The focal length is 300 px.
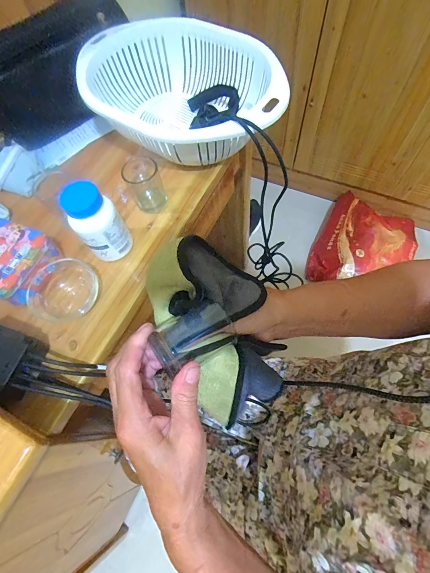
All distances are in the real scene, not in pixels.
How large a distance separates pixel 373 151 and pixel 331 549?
3.922ft

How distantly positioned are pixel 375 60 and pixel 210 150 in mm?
752

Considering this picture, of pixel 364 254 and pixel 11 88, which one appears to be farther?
pixel 364 254

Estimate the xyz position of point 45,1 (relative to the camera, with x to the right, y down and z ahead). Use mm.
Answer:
(-300, -504, 531)

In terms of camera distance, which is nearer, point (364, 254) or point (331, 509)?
point (331, 509)

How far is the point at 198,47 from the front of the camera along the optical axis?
20.31 inches

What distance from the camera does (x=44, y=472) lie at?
34.7cm

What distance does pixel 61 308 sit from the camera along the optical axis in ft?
1.35

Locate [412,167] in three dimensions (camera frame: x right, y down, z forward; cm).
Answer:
(69.1, -41.8, 105.2)

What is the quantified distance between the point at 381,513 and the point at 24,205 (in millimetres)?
598

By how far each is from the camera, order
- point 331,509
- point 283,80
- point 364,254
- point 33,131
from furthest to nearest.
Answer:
1. point 364,254
2. point 33,131
3. point 283,80
4. point 331,509

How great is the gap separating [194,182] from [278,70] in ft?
0.65

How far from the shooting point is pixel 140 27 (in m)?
0.51

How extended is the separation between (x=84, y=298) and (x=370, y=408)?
374mm

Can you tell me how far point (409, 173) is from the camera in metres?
1.07

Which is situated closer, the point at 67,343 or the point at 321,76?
the point at 67,343

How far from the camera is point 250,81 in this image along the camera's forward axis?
0.49 m

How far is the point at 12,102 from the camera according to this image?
19.60 inches

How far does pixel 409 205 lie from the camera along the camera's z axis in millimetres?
1150

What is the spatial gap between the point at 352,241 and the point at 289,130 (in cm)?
45.7

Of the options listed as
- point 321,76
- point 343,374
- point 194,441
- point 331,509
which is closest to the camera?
point 194,441

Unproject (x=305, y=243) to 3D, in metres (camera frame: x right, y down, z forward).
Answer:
(0.402, -0.190, 1.326)

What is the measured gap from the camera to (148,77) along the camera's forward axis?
55.4 cm
